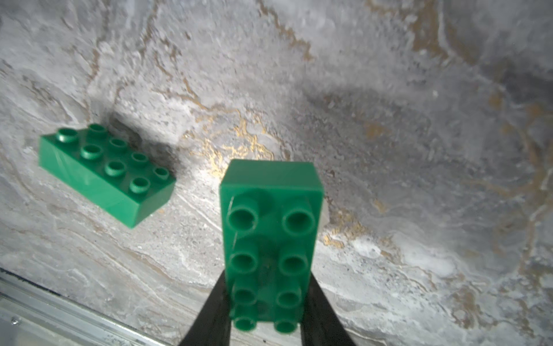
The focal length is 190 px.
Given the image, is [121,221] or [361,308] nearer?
[121,221]

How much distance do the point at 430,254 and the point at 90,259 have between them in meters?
0.272

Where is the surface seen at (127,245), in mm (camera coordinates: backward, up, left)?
(-163, -60, 118)

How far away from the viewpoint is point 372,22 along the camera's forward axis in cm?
8.5

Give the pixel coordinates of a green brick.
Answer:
[271, 209]

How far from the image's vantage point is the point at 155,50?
10.6cm

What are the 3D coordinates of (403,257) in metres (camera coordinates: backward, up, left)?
(-0.115, -0.049, -0.081)

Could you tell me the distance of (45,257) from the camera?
196 millimetres

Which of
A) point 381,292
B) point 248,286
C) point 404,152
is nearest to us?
point 248,286

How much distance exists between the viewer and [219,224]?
0.135 m

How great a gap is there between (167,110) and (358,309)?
0.573 feet

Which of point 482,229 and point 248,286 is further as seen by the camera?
point 482,229

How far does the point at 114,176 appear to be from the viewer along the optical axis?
10.7 cm

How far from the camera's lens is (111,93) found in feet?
0.392

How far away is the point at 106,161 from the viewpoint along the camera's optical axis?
0.365 feet

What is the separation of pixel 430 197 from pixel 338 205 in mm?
46

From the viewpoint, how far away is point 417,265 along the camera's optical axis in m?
0.115

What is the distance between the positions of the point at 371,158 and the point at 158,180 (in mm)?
124
